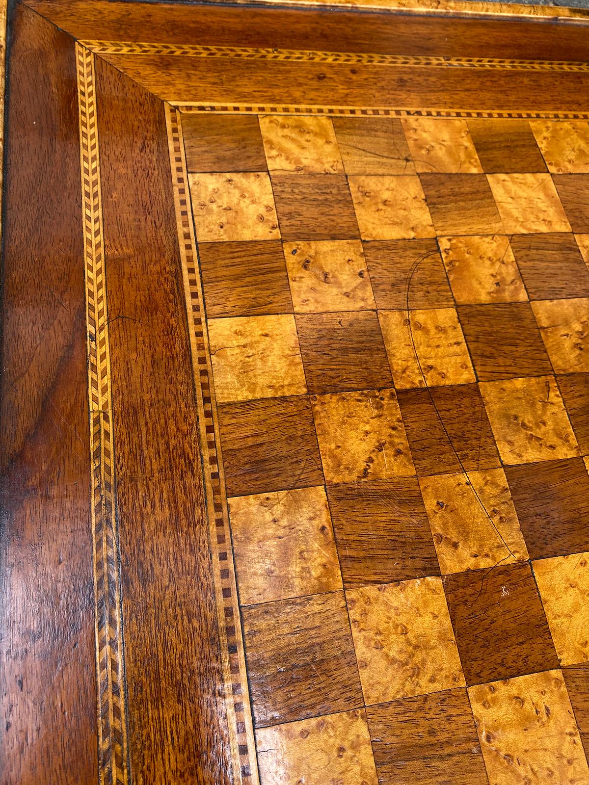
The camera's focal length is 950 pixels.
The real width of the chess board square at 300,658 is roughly four centimetres.
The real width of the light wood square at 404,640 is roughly four centimetres.
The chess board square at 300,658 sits thirty-three centimetres from the camera.
